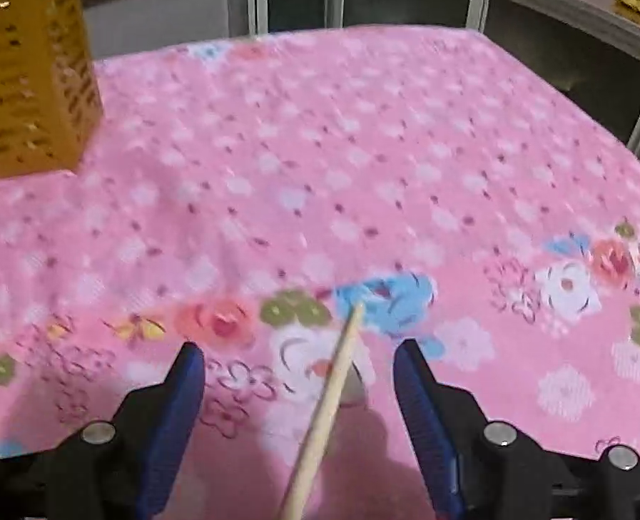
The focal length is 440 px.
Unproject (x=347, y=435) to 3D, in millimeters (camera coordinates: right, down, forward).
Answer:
(10, 59, 139)

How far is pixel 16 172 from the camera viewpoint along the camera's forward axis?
0.222 meters

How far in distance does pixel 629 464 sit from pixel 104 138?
0.295 metres

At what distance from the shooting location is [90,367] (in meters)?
0.148

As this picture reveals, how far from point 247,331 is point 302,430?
0.045 meters

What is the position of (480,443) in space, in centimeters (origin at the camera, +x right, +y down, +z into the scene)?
(3.1, 3.6, 7.6)

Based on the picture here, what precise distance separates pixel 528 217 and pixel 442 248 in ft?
0.200

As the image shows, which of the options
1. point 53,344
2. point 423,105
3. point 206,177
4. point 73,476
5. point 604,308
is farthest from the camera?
point 423,105

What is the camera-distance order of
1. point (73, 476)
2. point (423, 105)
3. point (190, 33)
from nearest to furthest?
point (73, 476) → point (423, 105) → point (190, 33)

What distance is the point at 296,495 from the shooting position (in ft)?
0.407

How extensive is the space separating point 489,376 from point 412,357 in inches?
2.50

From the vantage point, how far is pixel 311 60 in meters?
0.335

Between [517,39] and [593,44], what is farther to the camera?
[517,39]

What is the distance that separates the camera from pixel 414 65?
1.111ft

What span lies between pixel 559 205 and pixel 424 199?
0.275ft

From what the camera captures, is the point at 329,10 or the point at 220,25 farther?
the point at 329,10

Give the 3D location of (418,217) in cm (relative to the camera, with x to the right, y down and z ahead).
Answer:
(4.8, -2.0, 21.2)

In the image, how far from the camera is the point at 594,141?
0.278 meters

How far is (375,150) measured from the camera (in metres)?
0.249

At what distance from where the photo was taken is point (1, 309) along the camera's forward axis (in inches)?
6.29

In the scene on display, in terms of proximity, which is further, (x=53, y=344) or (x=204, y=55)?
(x=204, y=55)

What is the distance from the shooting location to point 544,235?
0.683ft

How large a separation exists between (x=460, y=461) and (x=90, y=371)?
5.30 inches
